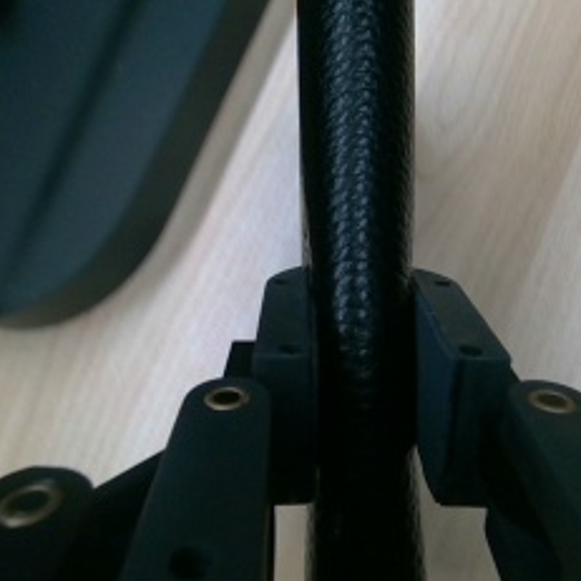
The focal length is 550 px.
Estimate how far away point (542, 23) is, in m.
0.204
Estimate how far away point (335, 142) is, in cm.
9.4
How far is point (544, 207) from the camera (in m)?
0.192
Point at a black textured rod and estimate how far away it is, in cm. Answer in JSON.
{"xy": [353, 11], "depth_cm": 9.4}
